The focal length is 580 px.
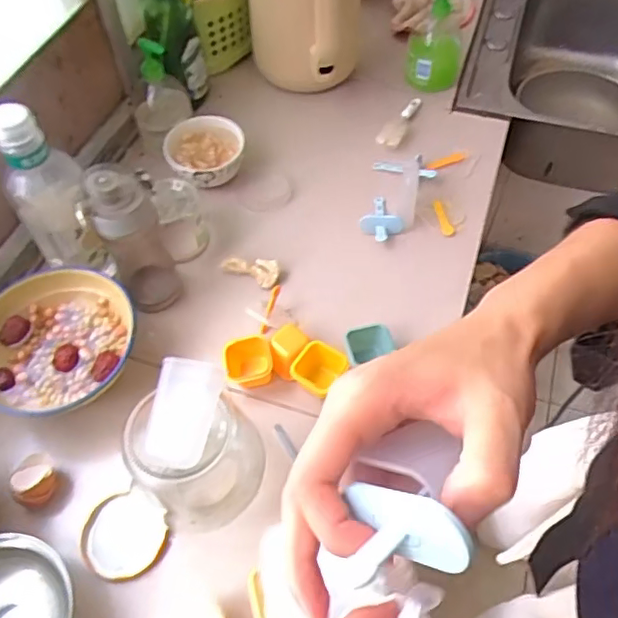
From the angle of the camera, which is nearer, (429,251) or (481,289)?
(429,251)

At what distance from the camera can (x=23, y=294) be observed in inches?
26.19

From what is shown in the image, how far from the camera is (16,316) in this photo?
0.651 metres

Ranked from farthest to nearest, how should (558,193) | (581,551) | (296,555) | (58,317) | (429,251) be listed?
1. (558,193)
2. (429,251)
3. (58,317)
4. (581,551)
5. (296,555)

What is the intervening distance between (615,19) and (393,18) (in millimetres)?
457

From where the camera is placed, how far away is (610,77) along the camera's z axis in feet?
3.764

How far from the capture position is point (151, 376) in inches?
26.75

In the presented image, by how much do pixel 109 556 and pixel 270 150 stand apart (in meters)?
0.587

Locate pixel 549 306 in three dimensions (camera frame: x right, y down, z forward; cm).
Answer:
(11.5, -0.1, 27.5)

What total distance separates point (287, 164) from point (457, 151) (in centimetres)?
24.9

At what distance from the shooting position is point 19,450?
2.123 ft

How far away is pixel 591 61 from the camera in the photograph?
1.159m

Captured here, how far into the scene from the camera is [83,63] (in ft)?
2.465

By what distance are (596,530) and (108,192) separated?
509 mm

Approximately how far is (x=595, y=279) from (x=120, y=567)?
1.637 ft

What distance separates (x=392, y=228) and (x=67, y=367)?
1.426 feet

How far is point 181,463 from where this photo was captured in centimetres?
47.5

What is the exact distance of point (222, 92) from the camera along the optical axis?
37.69 inches

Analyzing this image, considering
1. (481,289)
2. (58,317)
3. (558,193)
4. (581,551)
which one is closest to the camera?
(581,551)

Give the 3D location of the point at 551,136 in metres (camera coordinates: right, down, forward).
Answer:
(0.390, -0.277, 0.924)

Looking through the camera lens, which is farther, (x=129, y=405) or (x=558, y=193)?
(x=558, y=193)

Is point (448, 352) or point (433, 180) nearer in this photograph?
point (448, 352)

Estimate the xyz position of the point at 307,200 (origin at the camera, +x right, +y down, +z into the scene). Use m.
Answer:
(-0.002, -0.153, 0.809)
